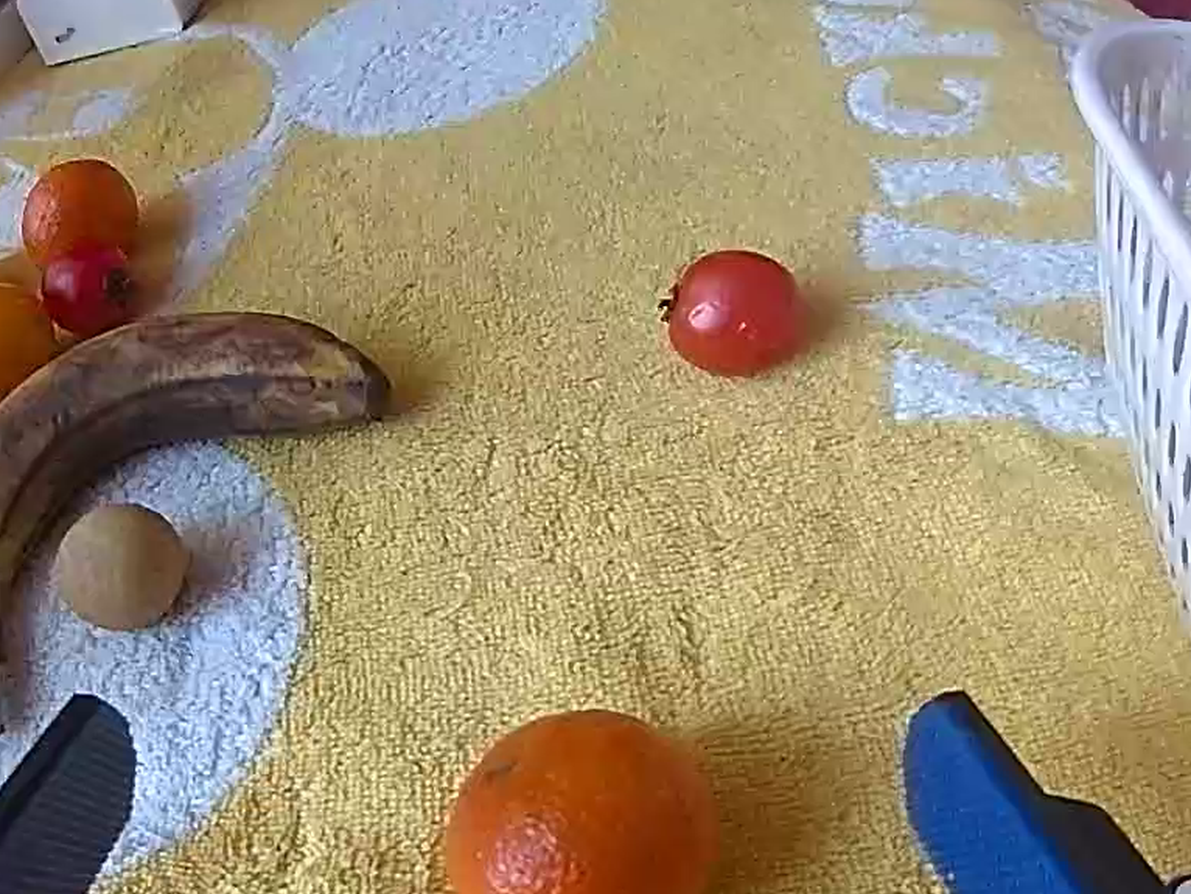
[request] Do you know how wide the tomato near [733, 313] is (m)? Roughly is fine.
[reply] 0.03
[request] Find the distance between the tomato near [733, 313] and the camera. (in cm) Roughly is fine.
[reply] 19
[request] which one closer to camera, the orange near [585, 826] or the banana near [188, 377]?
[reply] orange
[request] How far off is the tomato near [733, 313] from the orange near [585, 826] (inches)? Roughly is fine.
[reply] 4
